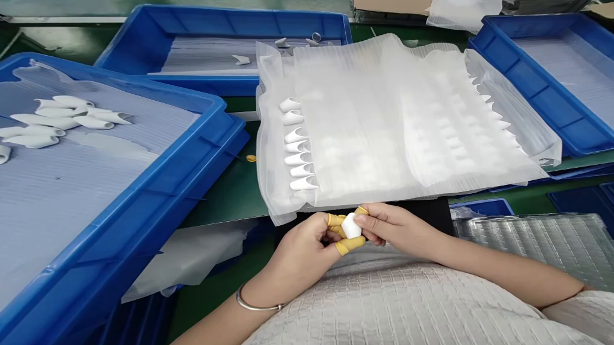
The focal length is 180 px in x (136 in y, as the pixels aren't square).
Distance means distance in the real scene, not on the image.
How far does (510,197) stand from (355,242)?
1541 millimetres

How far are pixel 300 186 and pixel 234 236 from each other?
0.643 m

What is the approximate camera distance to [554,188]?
0.846m

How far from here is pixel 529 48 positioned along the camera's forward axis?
43.0cm

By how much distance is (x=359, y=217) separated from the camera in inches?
8.74

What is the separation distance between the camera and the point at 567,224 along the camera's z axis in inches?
15.58

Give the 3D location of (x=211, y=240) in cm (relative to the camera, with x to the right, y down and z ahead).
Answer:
(-33.6, 34.1, 82.7)

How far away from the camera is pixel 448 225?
369 millimetres

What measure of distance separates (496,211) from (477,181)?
3.049ft

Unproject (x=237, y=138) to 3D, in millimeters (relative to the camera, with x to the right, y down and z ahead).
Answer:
(-128, -89, 428)

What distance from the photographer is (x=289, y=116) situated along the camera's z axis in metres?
0.344

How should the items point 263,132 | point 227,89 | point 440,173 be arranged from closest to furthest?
point 440,173 → point 263,132 → point 227,89

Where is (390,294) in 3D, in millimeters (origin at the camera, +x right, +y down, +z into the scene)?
(80, 159, 164)

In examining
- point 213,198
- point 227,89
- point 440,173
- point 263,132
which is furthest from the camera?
point 227,89

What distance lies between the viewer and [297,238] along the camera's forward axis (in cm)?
21.6

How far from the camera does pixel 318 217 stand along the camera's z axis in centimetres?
22.7

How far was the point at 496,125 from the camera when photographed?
25.7 centimetres

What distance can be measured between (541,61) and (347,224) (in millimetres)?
866

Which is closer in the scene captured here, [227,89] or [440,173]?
[440,173]

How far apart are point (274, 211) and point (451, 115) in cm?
36.9

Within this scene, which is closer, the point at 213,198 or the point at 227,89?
the point at 213,198

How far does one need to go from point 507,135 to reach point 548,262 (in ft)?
1.962

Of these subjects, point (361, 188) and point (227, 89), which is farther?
point (227, 89)
